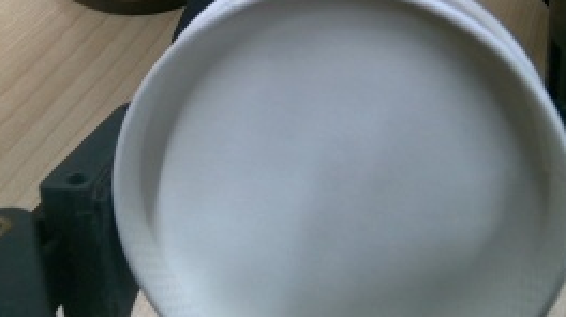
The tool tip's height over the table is nine centimetres.
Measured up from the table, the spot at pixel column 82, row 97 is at zero centimetres.
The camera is nineteen centimetres above the table.
